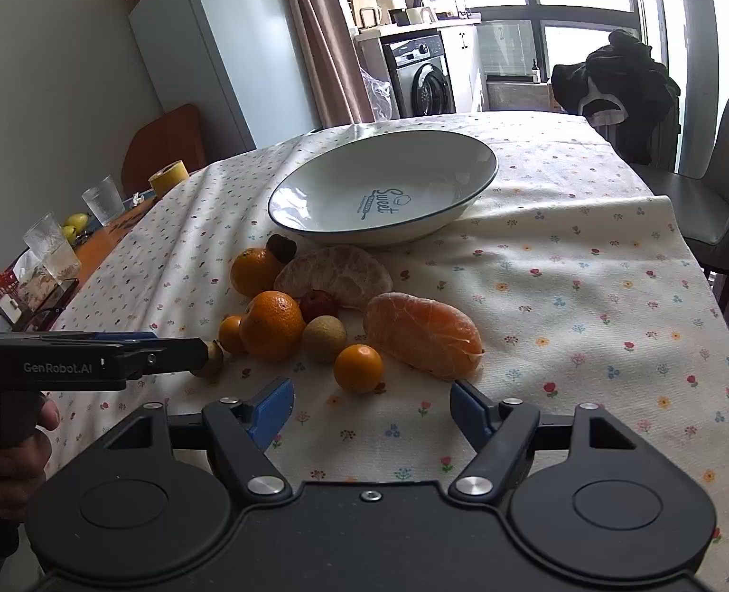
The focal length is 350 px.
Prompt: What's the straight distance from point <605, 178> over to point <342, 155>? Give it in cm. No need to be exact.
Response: 28 cm

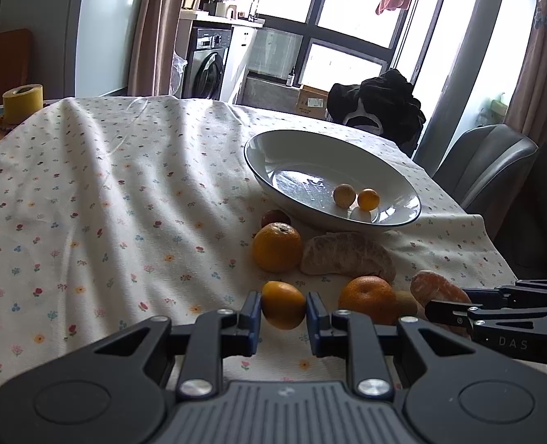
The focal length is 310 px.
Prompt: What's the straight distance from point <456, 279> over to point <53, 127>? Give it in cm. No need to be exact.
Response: 57 cm

